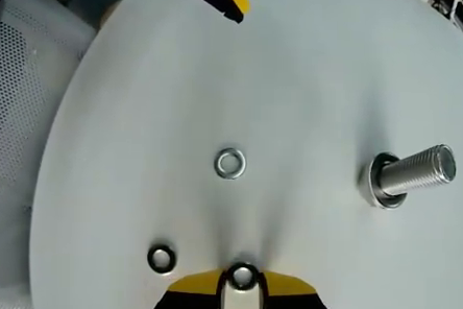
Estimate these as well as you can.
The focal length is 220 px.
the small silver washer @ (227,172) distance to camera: 13 centimetres
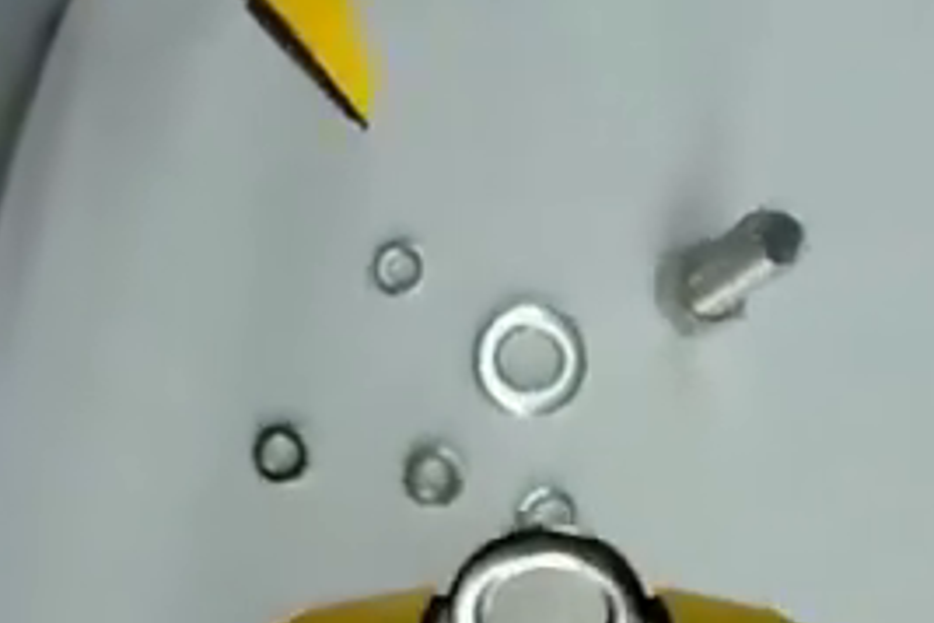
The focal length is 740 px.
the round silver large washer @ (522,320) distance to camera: 24 centimetres
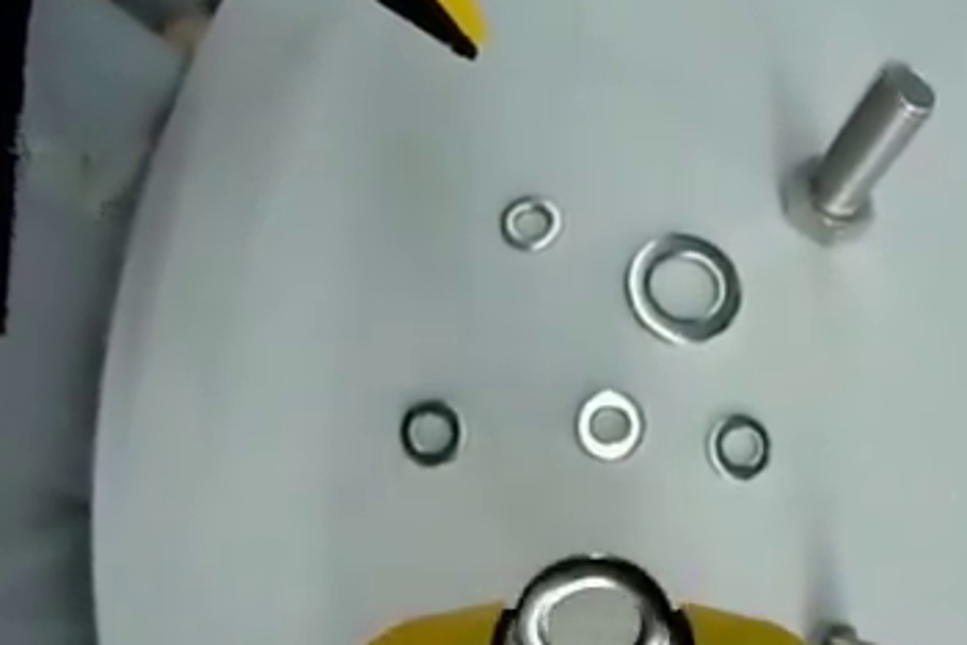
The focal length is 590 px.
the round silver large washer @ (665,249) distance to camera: 18 centimetres
